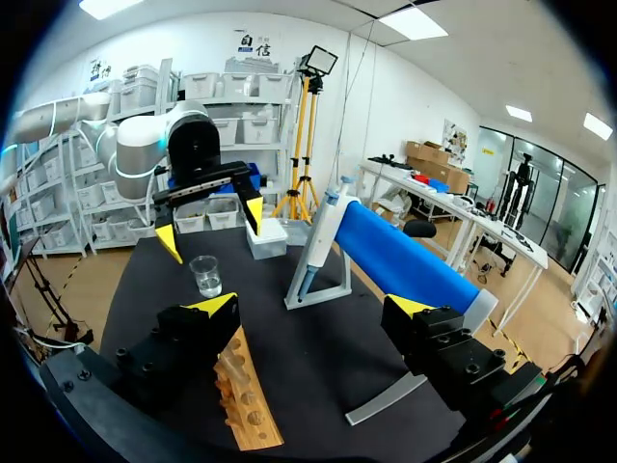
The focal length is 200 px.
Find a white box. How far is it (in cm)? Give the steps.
Location: (268, 245)
Edge pixels: (248, 241), (286, 235)
Apparent size = √((286 − 248)² + (241 − 235)²) = 38 px
Physical size ≈ 11.1 cm
Depth = focal length × physical size / apparent size = 200 × 11.1 / 38 = 58.4 cm
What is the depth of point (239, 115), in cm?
177.4
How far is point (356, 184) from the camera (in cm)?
288.3
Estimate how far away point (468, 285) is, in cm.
13.7
